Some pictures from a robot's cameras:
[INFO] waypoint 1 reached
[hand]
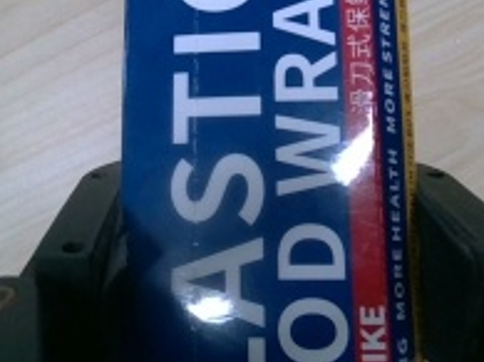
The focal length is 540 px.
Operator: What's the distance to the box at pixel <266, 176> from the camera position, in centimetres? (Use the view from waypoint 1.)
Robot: 8 centimeters
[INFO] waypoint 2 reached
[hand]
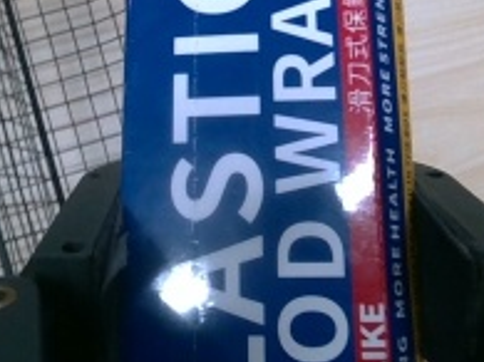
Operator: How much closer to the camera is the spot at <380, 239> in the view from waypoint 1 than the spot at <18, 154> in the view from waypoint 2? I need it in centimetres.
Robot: 24 centimeters
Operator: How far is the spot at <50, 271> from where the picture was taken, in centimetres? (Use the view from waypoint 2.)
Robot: 7 centimeters
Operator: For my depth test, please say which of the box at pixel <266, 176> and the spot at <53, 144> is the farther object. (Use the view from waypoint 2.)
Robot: The spot at <53, 144>
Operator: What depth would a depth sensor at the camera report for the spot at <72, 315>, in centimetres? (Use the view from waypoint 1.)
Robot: 7 centimeters
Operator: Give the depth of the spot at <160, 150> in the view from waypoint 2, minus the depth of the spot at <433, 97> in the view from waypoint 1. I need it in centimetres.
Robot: -19 centimeters
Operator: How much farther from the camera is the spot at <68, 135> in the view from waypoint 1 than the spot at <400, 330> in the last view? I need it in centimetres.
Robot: 16 centimeters
